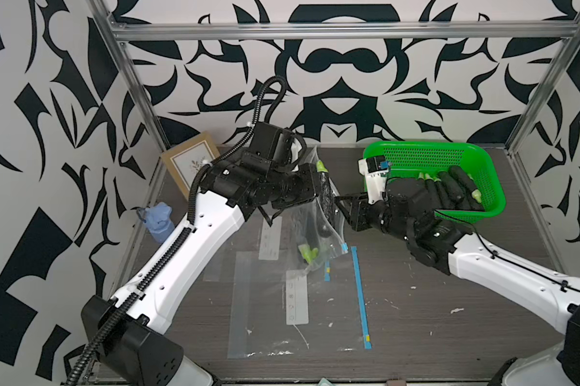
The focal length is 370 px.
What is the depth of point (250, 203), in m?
0.518
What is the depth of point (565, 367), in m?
0.474
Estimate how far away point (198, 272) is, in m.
0.476
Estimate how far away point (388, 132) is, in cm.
123.4
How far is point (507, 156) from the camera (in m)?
1.234
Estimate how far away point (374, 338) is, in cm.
85.2
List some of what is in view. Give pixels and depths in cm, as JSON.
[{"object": "near clear zip-top bag", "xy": [281, 302], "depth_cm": 89.7}]
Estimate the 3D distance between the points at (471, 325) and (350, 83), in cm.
72.0
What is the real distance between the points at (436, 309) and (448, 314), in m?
0.029
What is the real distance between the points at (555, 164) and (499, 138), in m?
0.235
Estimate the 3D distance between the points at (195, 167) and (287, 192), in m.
0.505
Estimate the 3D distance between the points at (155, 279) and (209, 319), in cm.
49.9
